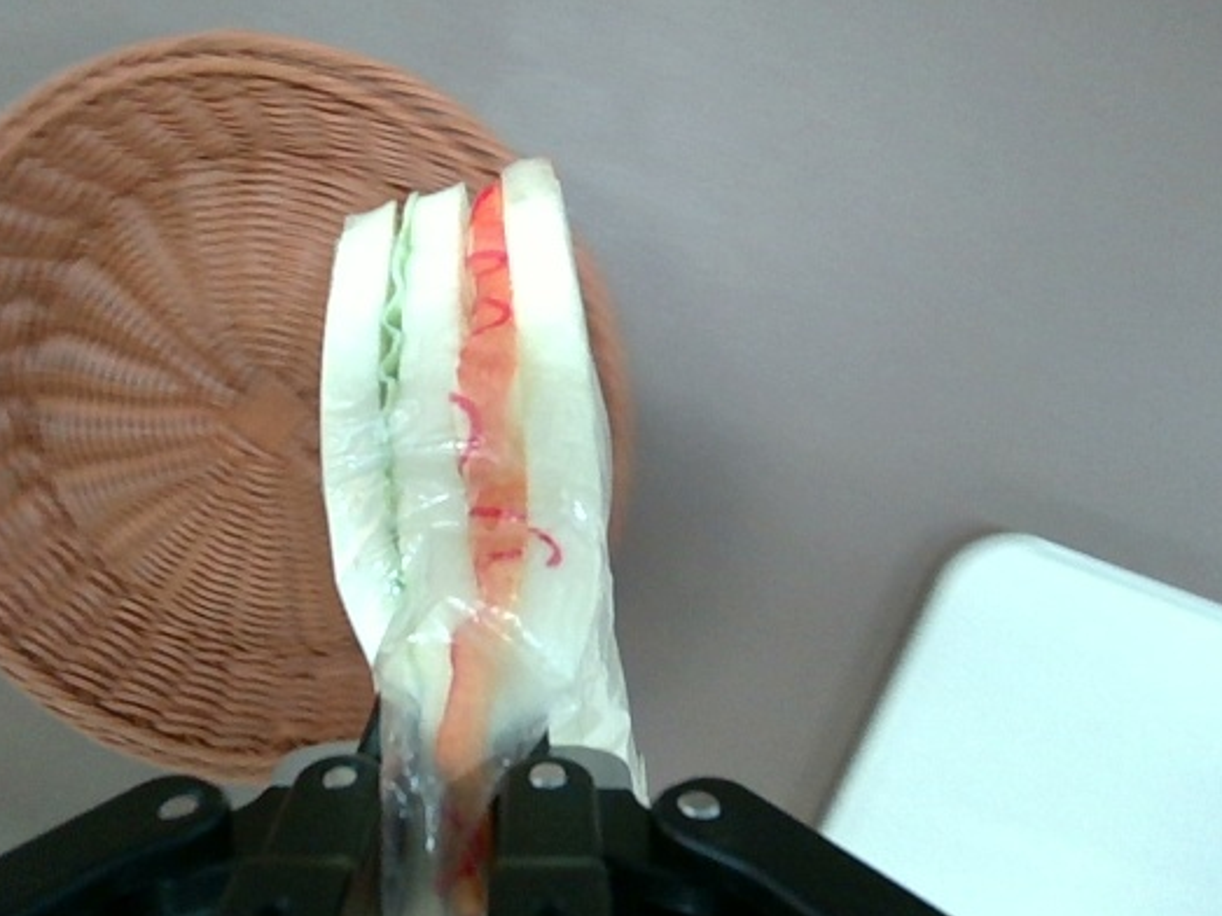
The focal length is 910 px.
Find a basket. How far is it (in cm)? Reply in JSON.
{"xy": [103, 314], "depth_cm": 38.5}
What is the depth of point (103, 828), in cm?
10.5
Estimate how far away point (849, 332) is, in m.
0.39
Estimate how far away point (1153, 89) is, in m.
0.37
